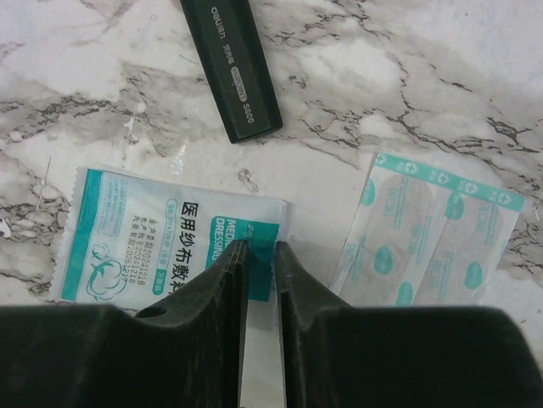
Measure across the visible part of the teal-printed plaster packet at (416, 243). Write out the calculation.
True size ≈ 6.4 cm
Edges: (354, 222), (494, 269)
Apparent size = √((494 - 354)² + (269 - 222)²) = 148 px
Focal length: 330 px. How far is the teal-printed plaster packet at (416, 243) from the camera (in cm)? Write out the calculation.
Depth = focal length × true size / apparent size = 330 × 6.4 / 148 = 14.3 cm
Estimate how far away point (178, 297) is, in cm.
8.5
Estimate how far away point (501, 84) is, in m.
0.135
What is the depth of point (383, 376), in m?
0.029
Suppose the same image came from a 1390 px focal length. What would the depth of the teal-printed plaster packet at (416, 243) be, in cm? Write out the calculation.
Depth = focal length × true size / apparent size = 1390 × 6.4 / 148 = 60.1 cm
